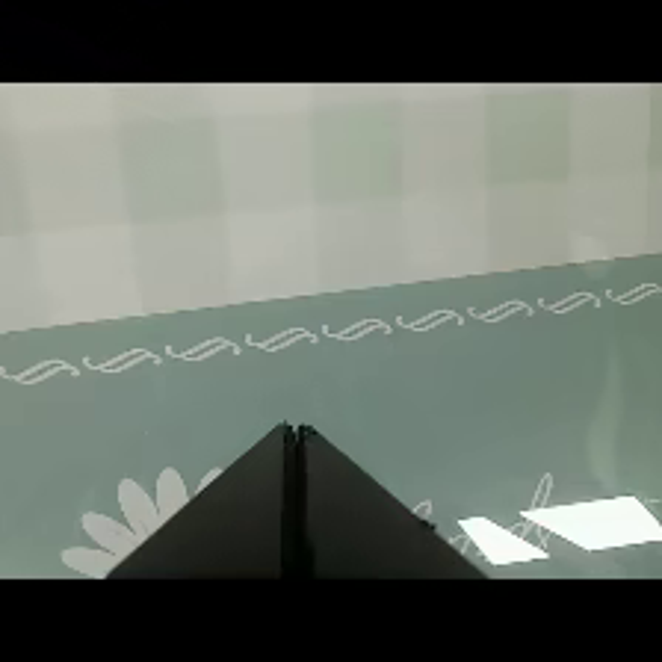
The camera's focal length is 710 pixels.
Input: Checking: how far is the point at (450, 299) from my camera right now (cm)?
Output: about 33.3 centimetres
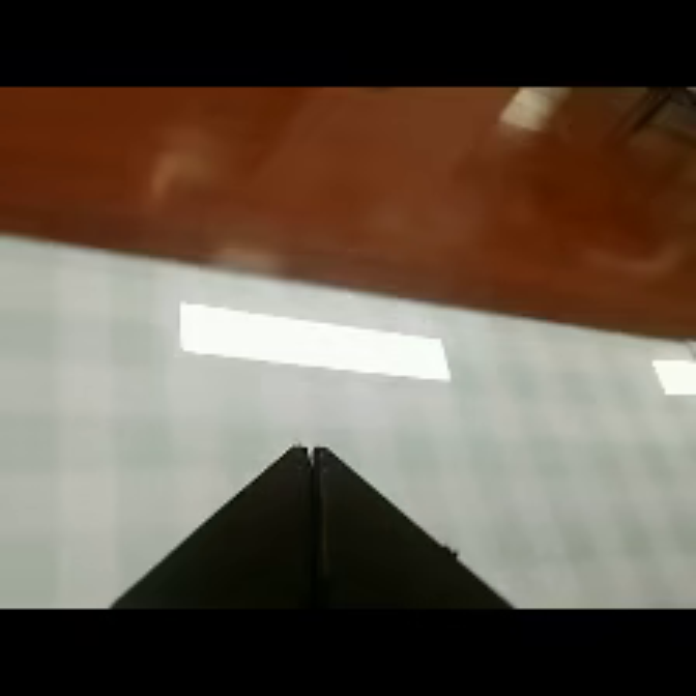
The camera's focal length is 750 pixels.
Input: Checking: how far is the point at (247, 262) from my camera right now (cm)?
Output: about 64.0 centimetres
